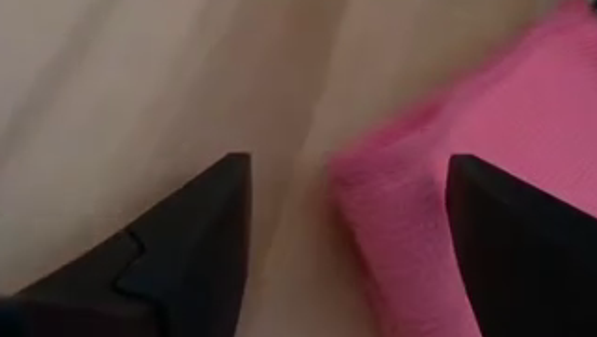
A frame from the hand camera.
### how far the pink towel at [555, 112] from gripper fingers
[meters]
approx 0.088 m

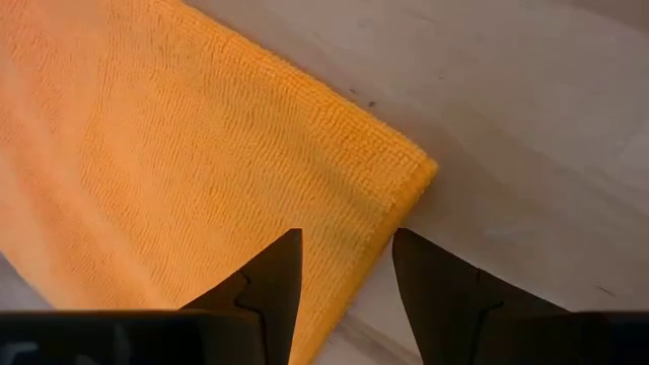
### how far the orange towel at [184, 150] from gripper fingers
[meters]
approx 0.088 m

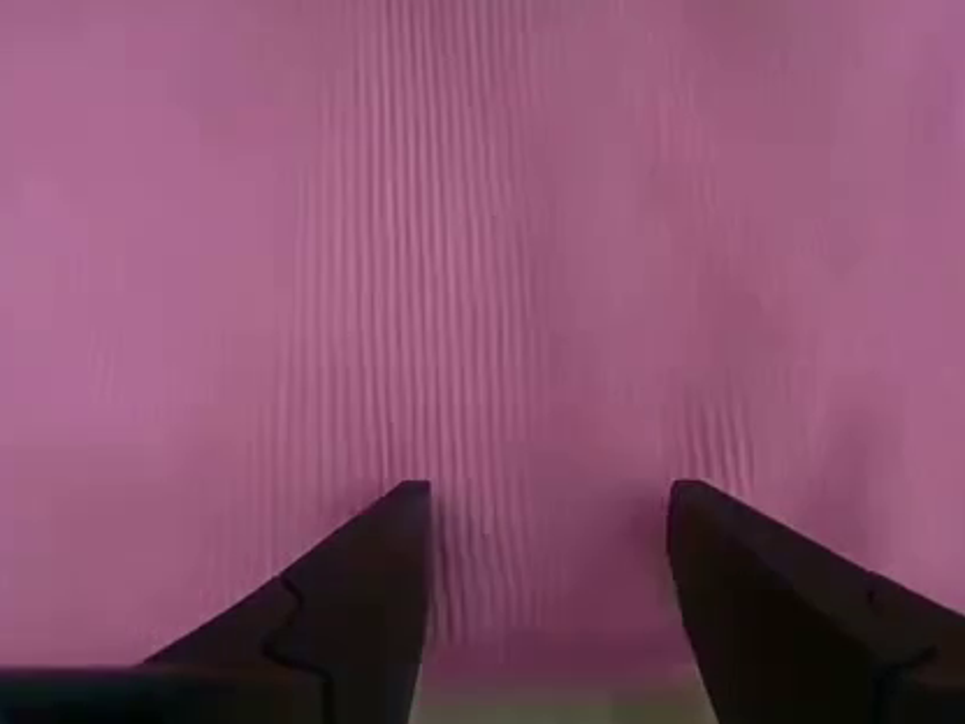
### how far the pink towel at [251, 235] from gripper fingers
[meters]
approx 0.072 m

